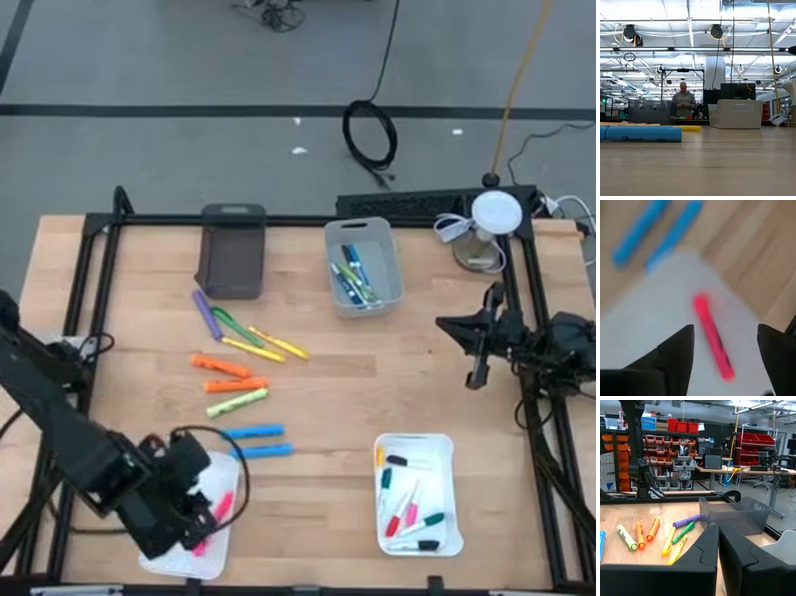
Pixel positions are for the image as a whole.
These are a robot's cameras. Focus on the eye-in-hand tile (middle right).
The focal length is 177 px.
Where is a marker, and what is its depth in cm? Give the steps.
Location: (713, 335)
Edge pixels: (698, 293), (728, 381)
Span in pixels = sqrt((728 - 698)**2 + (381 - 293)**2) = 93 px
Physical span ~ 13.4 cm
Distance from the camera = focal length * physical span / span in pixels = 177 * 13.4 / 93 = 25.5 cm
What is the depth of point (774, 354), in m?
0.083
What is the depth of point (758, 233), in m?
0.283
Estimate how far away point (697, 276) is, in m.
0.251
